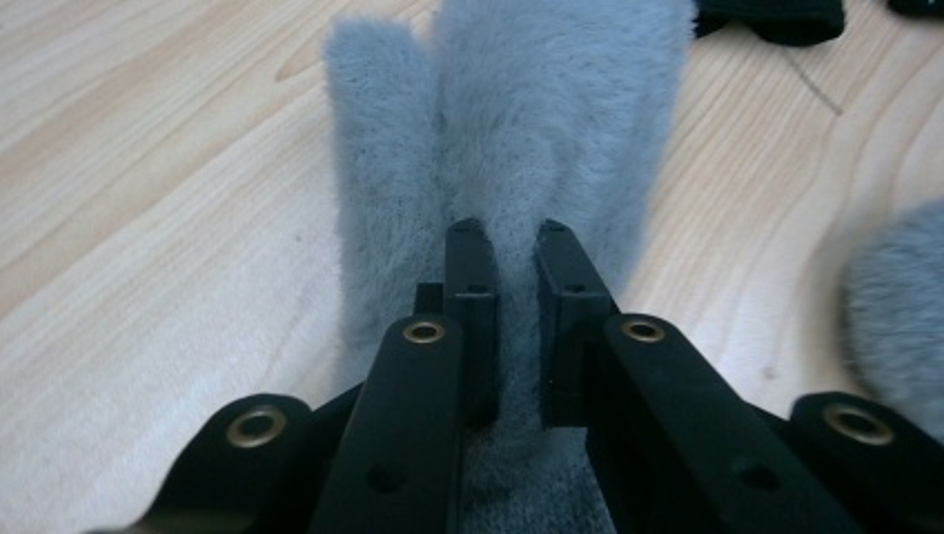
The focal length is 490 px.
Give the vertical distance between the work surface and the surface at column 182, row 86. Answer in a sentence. Its height is 0.00 meters.
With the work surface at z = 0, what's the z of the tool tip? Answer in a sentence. The tips are 0.04 meters up.
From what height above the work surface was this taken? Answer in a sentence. It's 0.14 meters up.
